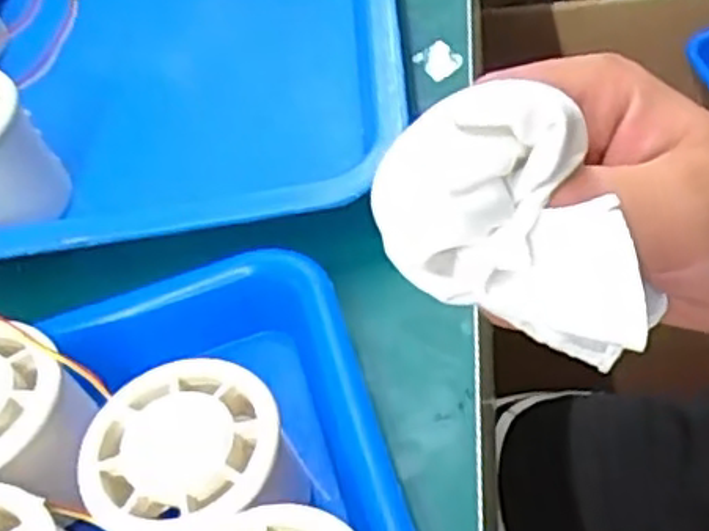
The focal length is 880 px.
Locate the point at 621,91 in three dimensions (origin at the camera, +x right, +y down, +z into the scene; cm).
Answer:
(7.1, -4.6, 22.6)

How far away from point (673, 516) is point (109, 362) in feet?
0.957

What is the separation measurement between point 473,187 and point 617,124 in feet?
0.181

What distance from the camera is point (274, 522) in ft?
0.862

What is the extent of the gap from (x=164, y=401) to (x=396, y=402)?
8.4 centimetres

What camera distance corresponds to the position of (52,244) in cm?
37.4

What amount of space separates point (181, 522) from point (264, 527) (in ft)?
0.077

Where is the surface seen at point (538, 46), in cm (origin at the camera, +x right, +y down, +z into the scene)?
(18.6, -22.0, 87.0)

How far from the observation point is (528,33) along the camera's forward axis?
86.7 cm

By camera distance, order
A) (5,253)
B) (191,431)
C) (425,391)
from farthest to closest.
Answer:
(5,253) > (425,391) > (191,431)

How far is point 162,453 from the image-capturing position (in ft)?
0.928

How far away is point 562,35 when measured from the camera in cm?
86.7

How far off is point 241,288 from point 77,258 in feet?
0.229

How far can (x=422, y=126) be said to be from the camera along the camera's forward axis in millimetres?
204

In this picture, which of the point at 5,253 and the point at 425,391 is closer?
the point at 425,391

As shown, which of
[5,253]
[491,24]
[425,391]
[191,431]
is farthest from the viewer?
[491,24]

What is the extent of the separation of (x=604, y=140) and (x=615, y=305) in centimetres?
4.9

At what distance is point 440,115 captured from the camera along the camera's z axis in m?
0.201

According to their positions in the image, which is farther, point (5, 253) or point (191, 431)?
point (5, 253)

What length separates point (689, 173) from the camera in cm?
21.1

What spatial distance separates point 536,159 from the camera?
20.2 cm

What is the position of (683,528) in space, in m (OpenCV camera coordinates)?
(0.175, 0.141, 0.445)
